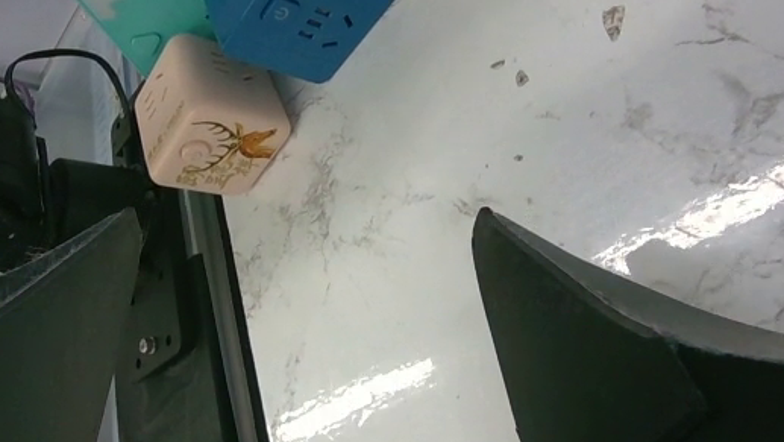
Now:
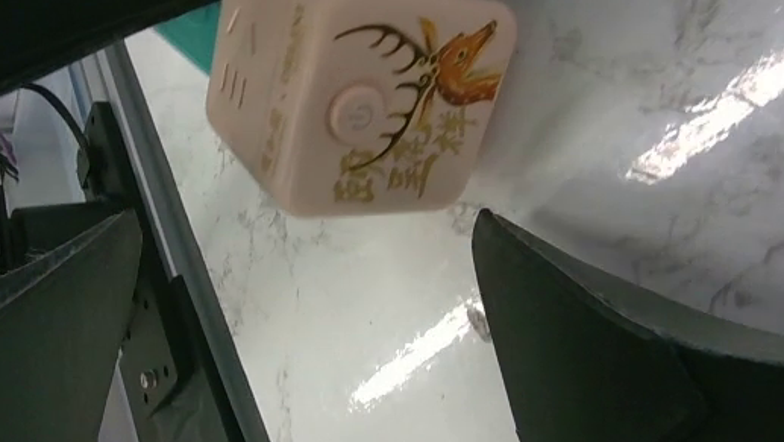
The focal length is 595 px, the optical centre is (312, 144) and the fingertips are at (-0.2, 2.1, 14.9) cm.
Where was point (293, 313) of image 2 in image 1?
[318, 305]
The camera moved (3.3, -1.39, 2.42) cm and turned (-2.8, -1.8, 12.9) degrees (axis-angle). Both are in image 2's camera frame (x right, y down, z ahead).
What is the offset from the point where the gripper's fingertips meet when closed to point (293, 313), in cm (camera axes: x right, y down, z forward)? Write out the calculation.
Same point in image 1: (318, 305)
Lens distortion: small
With the camera's turn undone = (318, 305) rotated by (2.8, 1.8, -12.9) degrees = (369, 267)
Disparity in x = 369 - 293 = 76 px
Pixels from centre = 369 - 312 = 57 px
Depth = (focal length * move right - pixels from centre * move ahead) / disparity = (595 * 3.3 - 57 * 2.42) / 76 = (1963.5 - 137.94) / 76 = 1825.56 / 76 = 24.0 cm
Right of the camera = (x - centre x) * depth / focal length = (293 - 312) * 24.0 / 595 = -0.8 cm
Down from the camera = (y - centre y) * depth / focal length = (313 - 144) * 24.0 / 595 = 6.8 cm
From the fingertips = (right, down, depth) - fingertips = (-0.8, 6.8, 24.0) - (-0.2, 2.1, 14.9) = (-0.6, 4.7, 9.1) cm
Is that point where the fingertips would close? no
